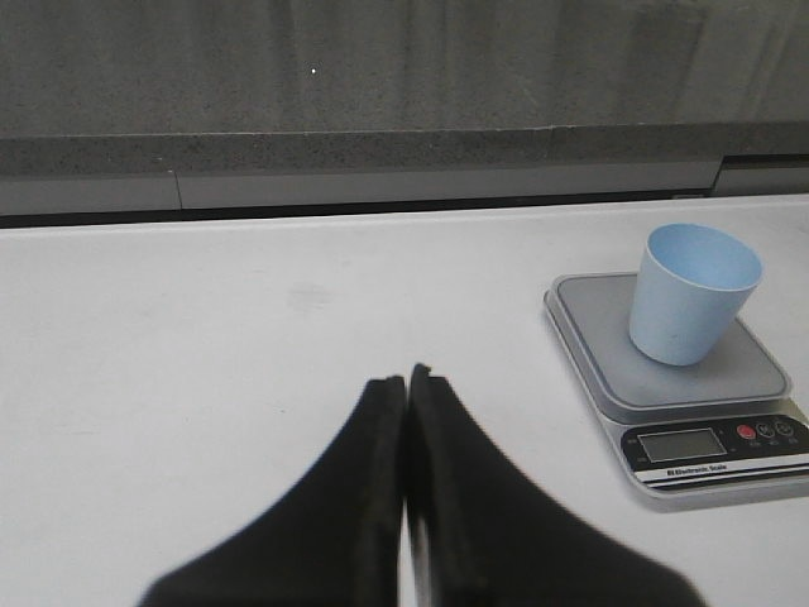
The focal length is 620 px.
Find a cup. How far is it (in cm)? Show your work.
Location: (721, 277)
Endpoints: (674, 364), (713, 228)
Apparent size = sqrt((713 - 674)**2 + (364 - 228)**2) = 141 px
True size ~ 10.1 cm
Distance = focal length * true size / apparent size = 620 * 10.1 / 141 = 44.4 cm
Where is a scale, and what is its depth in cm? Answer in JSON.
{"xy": [709, 433], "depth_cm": 42.7}
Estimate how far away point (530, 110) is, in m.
0.650
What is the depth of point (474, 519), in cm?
7.1
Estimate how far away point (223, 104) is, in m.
0.625
